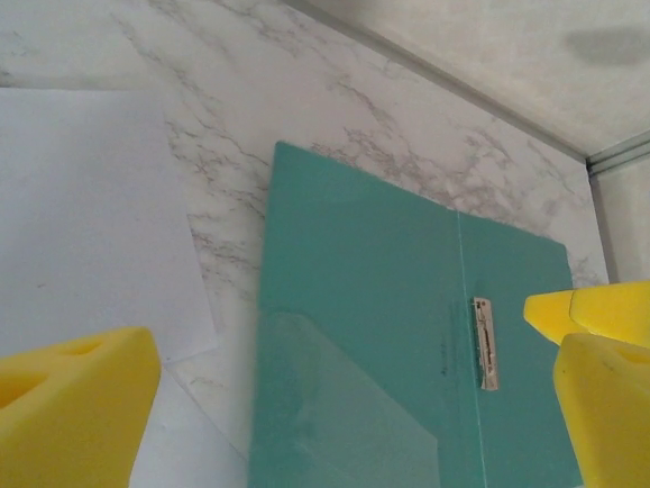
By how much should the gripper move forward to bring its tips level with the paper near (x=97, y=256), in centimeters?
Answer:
The paper near (x=97, y=256): 17.6 cm.
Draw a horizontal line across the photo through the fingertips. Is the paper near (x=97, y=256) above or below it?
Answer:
The paper near (x=97, y=256) appears above the fingertips in the photo.
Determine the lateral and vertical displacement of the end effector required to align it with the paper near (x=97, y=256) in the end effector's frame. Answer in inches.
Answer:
Move the gripper 7.1 in left and 3.9 in down.
